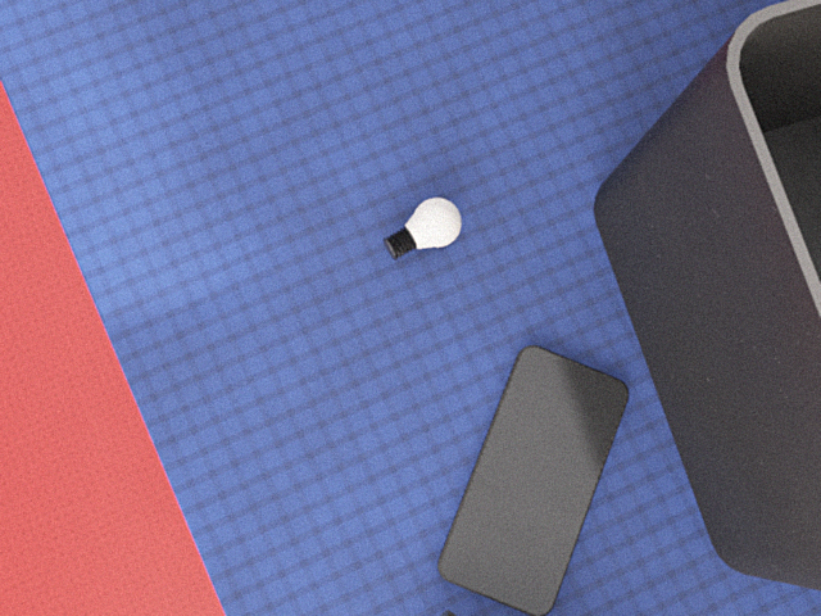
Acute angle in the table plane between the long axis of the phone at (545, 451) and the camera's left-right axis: 68°
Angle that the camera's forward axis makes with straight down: 10°
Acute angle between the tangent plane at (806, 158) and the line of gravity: 90°
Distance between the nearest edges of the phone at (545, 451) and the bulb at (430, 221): 8.3 cm
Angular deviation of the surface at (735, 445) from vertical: 0°
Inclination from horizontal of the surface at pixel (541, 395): 0°
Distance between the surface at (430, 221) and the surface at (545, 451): 16.4 cm
